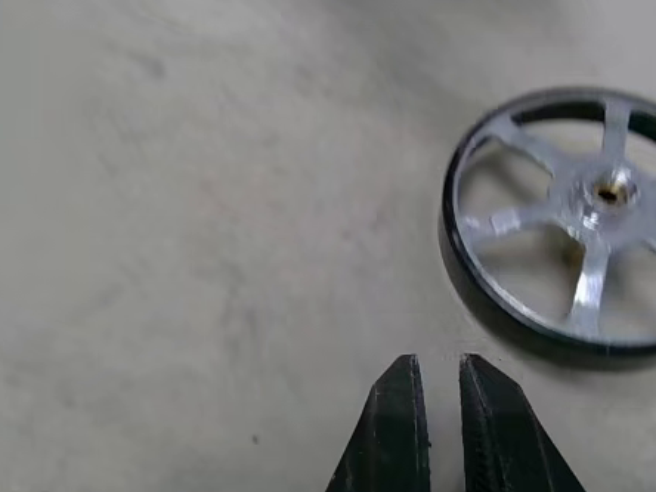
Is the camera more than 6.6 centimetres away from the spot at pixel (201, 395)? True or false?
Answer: true
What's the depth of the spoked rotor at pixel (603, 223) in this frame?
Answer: about 13.5 centimetres
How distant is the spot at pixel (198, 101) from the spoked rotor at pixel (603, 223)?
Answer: about 11.3 centimetres
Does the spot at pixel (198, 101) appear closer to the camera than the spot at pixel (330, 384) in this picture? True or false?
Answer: false
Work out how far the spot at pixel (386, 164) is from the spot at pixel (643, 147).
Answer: about 7.2 centimetres
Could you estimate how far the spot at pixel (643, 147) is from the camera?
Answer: about 15.7 centimetres
